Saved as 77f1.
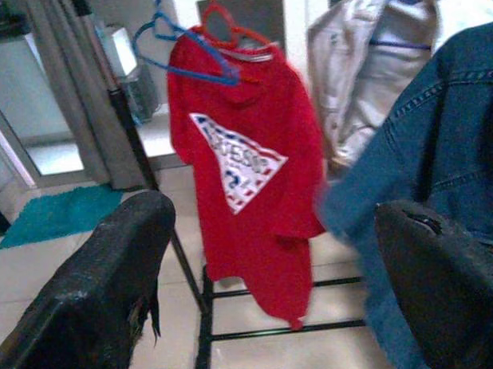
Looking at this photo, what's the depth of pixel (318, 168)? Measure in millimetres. The photo places pixel (318, 168) at a depth of 479 millimetres.
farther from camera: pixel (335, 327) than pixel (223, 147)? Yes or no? yes
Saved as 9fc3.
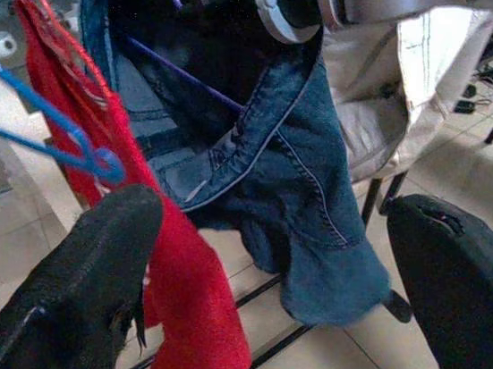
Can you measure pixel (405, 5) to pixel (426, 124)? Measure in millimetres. The distance of pixel (405, 5) from pixel (426, 124) is about 343 millimetres.
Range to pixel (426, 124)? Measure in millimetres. In this image, the depth of pixel (426, 124) is roughly 480 millimetres.
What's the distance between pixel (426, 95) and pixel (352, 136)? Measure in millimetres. Pixel (426, 95) and pixel (352, 136) are 98 millimetres apart.
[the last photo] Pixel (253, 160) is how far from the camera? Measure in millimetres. The camera sees pixel (253, 160) at a depth of 277 millimetres.
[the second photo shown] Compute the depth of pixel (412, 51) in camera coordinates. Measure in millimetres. Looking through the camera, pixel (412, 51) is about 358 millimetres away.
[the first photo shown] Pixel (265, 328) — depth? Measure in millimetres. The depth of pixel (265, 328) is 888 millimetres.
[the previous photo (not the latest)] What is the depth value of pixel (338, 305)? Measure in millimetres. The depth of pixel (338, 305) is 906 millimetres.
